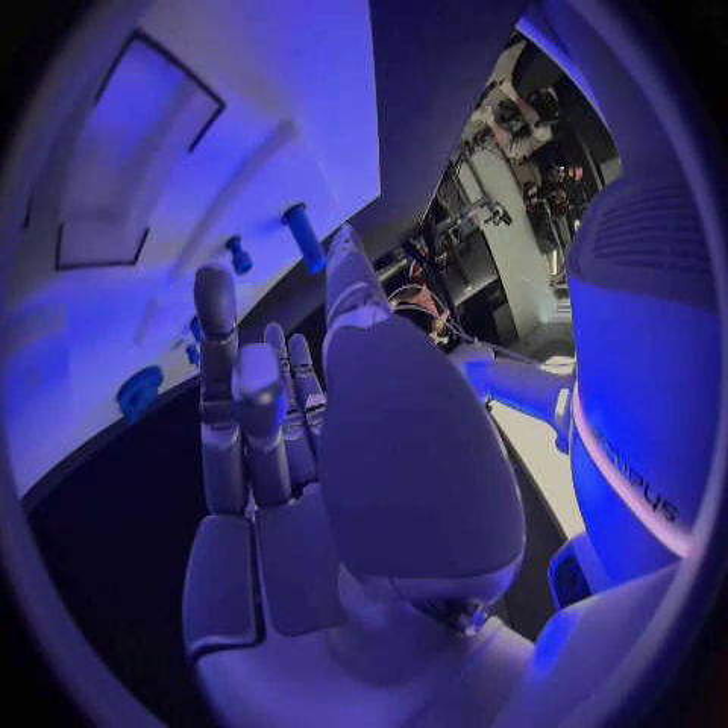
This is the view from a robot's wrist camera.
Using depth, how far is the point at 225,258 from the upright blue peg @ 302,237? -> The distance is about 61 mm.
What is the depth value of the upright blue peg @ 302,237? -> About 137 mm from the camera.
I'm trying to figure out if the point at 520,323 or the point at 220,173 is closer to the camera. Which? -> The point at 220,173, it seems.
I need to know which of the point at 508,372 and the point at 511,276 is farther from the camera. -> The more distant is the point at 511,276.
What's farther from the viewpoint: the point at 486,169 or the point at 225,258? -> The point at 486,169 is further.
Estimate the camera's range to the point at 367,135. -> 115 mm or so.
